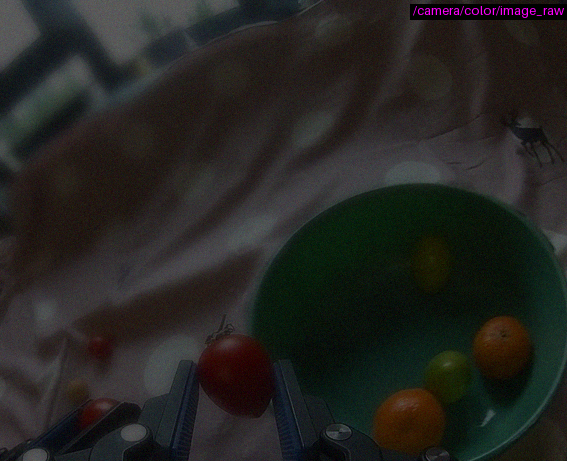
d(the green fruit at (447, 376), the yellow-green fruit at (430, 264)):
9.7 cm
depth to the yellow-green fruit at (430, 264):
24.5 cm
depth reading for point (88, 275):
48.3 cm
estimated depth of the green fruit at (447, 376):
16.9 cm
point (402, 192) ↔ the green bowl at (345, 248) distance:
6.5 cm
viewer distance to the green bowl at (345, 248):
27.2 cm
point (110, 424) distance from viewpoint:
10.4 cm
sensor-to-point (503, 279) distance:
21.4 cm
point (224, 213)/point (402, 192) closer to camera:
point (402, 192)
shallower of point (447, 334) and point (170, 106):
point (447, 334)
